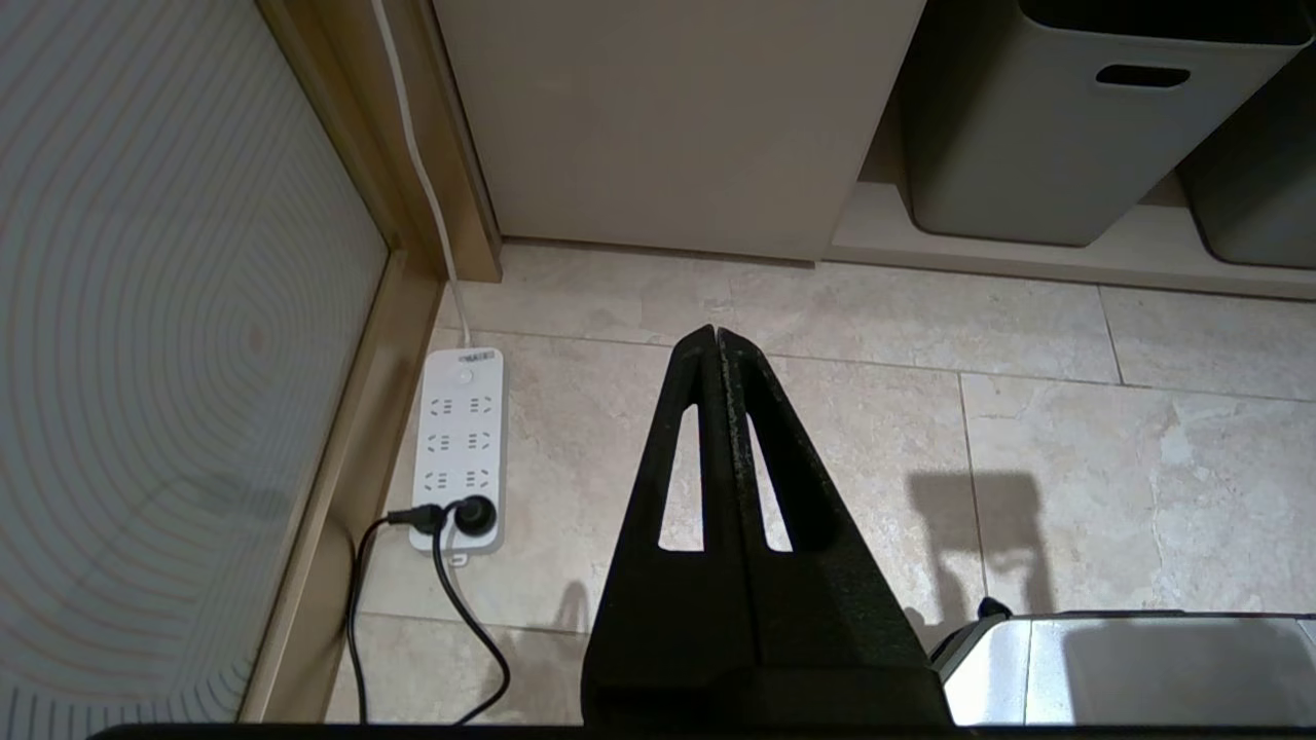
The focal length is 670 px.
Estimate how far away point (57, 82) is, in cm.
32.8
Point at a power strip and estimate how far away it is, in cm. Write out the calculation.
Position in the image: (464, 383)
Opposite edges: (457, 553), (461, 350)
Size in the image = √((461 - 457)² + (553 - 350)²) = 203 px
Actual size ≈ 22.5 cm
Depth = focal length × actual size / size in the image = 670 × 22.5 / 203 = 74.3 cm
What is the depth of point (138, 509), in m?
0.40
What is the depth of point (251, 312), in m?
0.49
